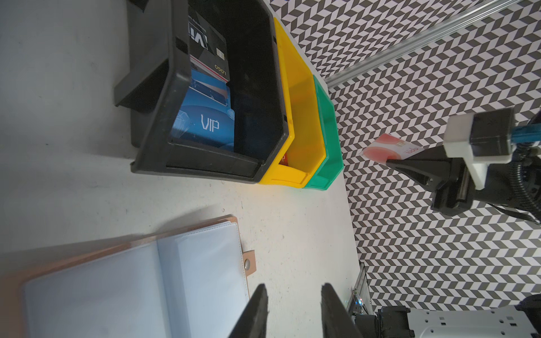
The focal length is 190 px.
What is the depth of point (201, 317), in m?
0.163
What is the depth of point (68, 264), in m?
0.107
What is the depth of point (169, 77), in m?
0.104
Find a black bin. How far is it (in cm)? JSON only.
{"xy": [151, 90], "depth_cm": 12.3}
